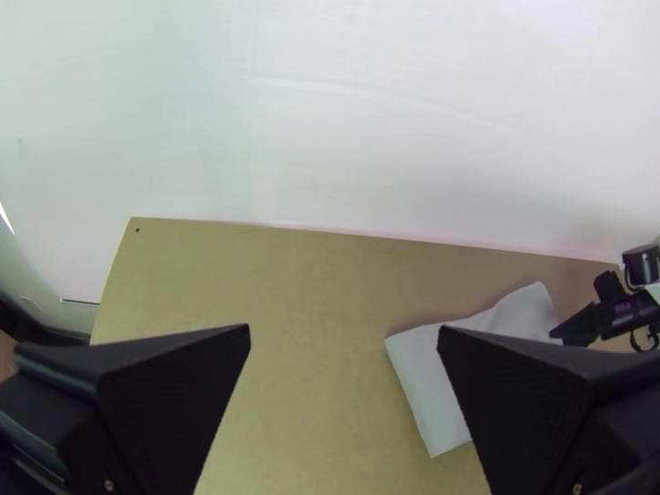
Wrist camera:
What's the depth to the spot at (289, 319)? Tell me briefly. Answer: Somewhere near 41.4 centimeters.
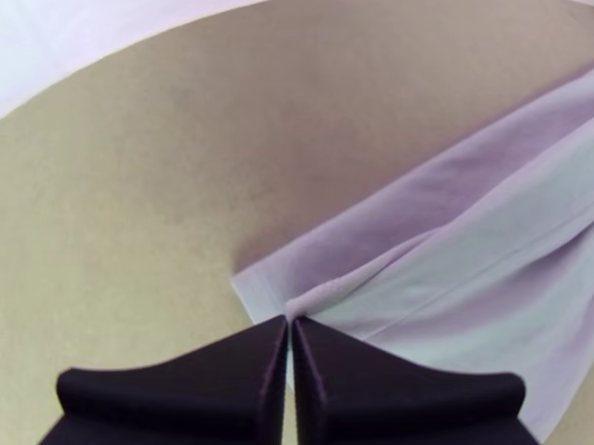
What's the depth to the spot at (89, 271)? Tell me briefly. Answer: Somewhere near 15.4 centimeters.
